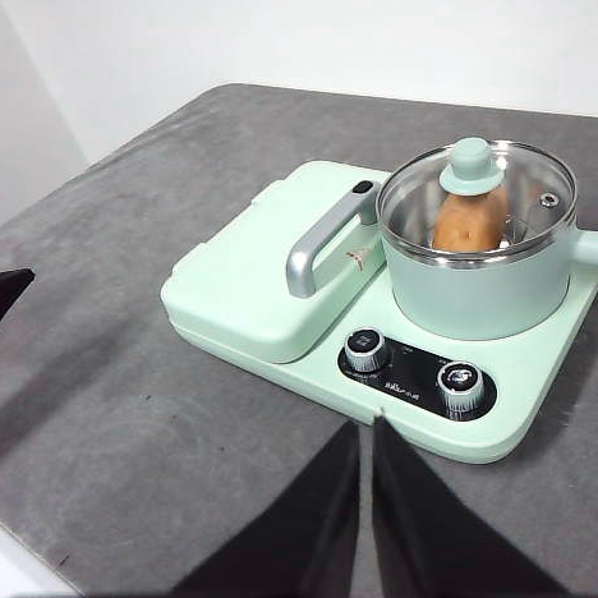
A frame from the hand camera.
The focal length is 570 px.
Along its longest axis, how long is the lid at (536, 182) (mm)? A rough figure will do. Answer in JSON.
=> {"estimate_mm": 152}
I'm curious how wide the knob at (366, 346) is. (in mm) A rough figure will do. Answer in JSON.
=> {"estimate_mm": 32}
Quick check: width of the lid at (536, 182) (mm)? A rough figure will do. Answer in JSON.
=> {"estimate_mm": 98}
